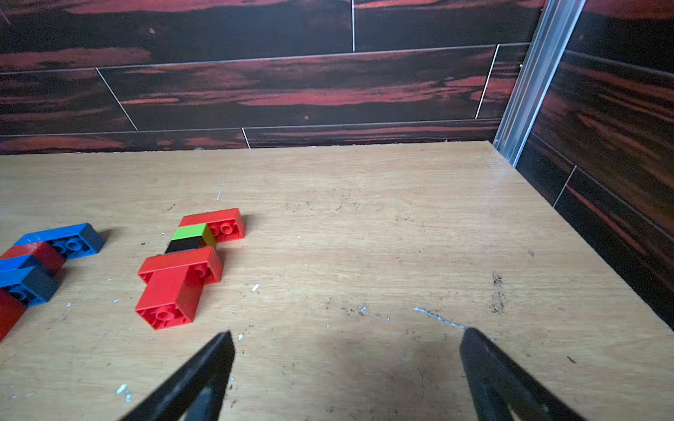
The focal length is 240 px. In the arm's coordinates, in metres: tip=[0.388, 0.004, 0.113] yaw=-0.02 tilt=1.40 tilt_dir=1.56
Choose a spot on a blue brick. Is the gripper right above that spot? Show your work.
Blue brick: at (76, 241)
Spot straight below the gripper: below the picture
Error right in the picture ≈ -0.310 m
Error up in the picture ≈ 0.149 m
Picture right, in the arm's axes = (cos(yaw), sin(yaw)) = (cos(-0.02), sin(-0.02)) = (1.000, -0.020)
Picture up, in the arm's axes = (-sin(yaw), cos(yaw)) = (0.020, 1.000)
Move = error right × picture right + error up × picture up = -0.310 × (1.000, -0.020) + 0.149 × (0.020, 1.000) = (-0.307, 0.155) m
New position = tip + move = (0.388, 0.004) + (-0.307, 0.155) = (0.081, 0.159) m
Length of the move = √((-0.307)² + 0.155²) = 0.344 m
Lined up (within 0.02 m)? 0.344 ≥ 0.02, so no
